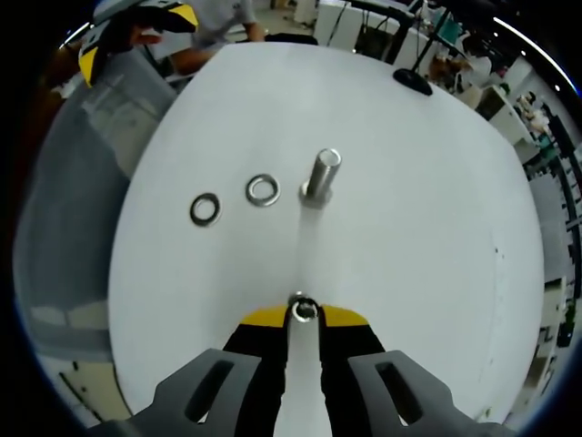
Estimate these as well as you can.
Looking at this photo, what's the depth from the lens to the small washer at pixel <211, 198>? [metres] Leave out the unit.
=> 0.18
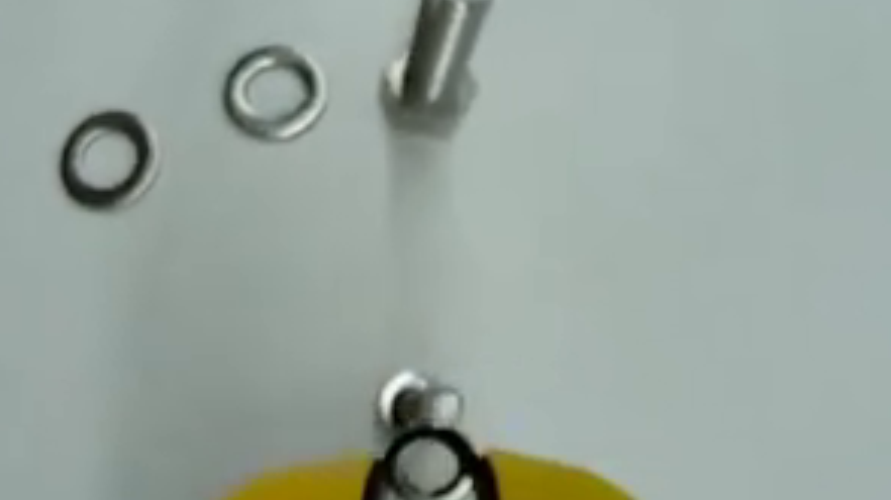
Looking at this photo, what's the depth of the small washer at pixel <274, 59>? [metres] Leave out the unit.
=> 0.22
